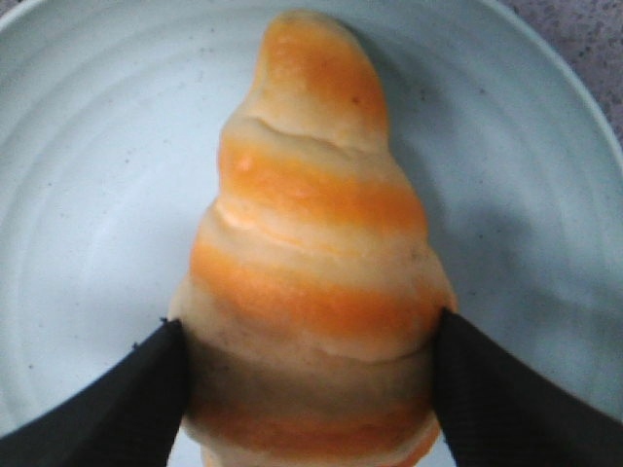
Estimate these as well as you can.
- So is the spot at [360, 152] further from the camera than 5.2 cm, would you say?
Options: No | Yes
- Yes
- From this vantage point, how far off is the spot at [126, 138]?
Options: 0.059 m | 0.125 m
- 0.125 m
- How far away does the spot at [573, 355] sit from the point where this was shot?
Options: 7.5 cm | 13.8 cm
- 13.8 cm
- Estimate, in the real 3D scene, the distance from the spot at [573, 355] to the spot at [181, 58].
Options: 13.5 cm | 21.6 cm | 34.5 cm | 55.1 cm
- 13.5 cm
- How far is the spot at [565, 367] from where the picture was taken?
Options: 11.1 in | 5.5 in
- 5.5 in
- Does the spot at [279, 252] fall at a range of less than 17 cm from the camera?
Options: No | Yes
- Yes
